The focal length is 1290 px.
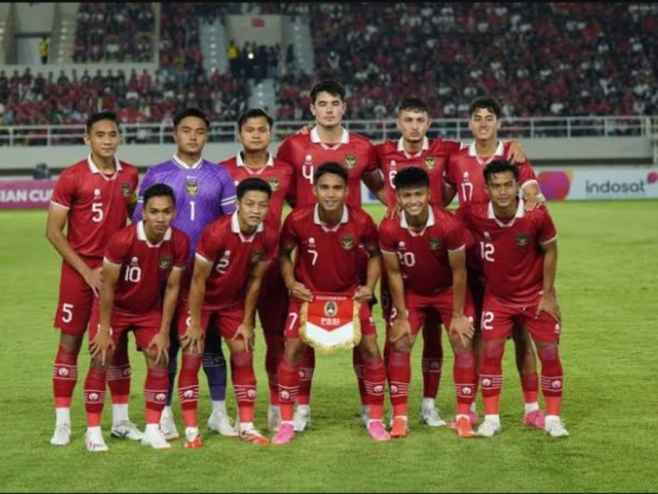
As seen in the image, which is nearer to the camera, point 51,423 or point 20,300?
point 51,423

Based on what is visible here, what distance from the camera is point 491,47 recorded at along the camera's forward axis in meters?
51.8

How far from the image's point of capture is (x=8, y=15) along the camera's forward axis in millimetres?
53254

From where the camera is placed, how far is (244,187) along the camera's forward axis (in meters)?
8.64

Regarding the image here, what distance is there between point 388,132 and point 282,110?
4.73m

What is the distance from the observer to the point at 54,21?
53.7 metres

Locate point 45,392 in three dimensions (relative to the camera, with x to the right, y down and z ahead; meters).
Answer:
(-2.38, 1.22, 10.79)

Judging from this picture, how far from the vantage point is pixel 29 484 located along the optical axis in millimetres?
7464

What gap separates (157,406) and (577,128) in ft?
123

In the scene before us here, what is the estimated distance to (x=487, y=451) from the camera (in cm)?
833

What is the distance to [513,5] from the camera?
54.3 metres

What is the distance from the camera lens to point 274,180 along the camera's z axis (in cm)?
958

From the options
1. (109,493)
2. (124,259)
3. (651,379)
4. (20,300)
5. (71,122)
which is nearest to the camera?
(109,493)

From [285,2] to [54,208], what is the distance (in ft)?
154

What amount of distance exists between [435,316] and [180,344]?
6.32 ft

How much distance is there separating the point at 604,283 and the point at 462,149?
9.51m

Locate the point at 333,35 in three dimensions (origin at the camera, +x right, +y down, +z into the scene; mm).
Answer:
(177, -8653, 52787)

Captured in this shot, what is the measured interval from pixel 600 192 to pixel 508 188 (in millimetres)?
32818

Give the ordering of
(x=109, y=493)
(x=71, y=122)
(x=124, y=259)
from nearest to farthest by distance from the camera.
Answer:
(x=109, y=493), (x=124, y=259), (x=71, y=122)

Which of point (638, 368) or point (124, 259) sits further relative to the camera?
point (638, 368)

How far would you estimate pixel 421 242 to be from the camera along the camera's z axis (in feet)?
29.6

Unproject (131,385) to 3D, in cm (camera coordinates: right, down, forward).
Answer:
(-172, 120, 1120)

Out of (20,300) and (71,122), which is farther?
(71,122)
